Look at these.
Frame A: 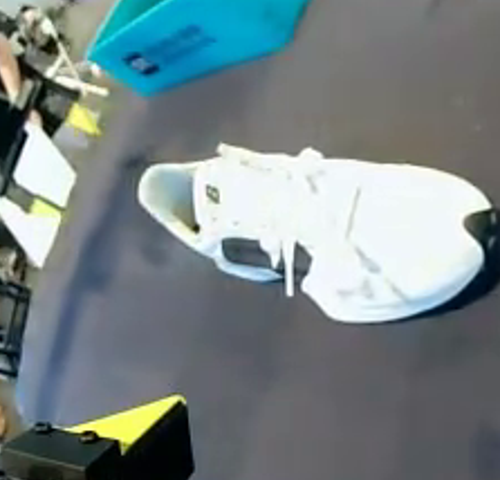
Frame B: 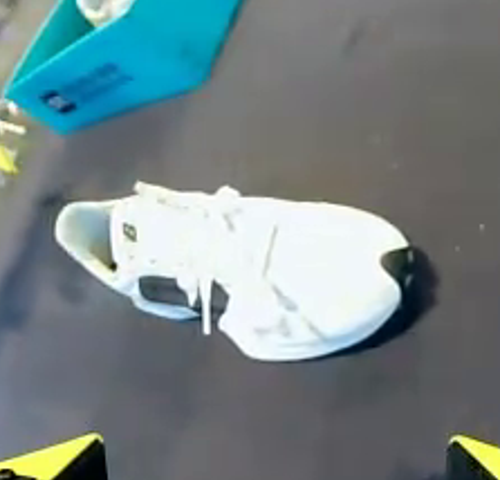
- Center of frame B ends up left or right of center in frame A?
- right
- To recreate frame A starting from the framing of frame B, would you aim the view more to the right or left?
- left
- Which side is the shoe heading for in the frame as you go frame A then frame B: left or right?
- left
